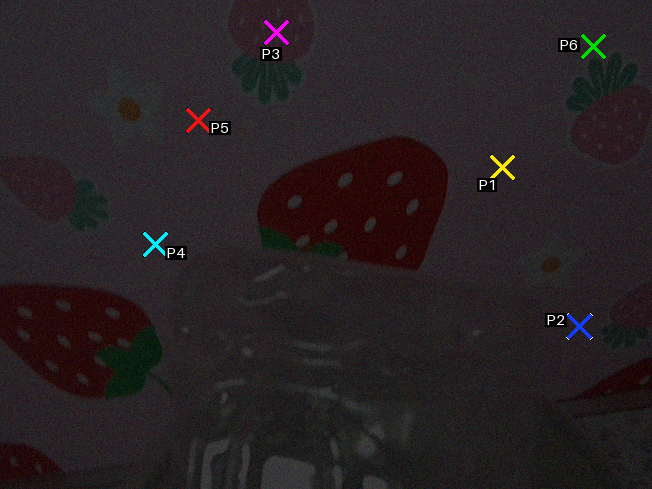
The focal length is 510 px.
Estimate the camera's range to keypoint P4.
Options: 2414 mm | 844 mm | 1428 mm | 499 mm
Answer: 499 mm
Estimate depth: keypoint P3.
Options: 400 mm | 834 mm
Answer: 400 mm
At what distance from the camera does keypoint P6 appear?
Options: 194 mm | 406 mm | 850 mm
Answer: 406 mm
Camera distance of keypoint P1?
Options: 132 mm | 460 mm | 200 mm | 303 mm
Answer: 460 mm
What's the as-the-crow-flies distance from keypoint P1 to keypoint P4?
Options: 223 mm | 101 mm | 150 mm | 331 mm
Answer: 331 mm
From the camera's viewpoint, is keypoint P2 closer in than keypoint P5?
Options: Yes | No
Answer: No
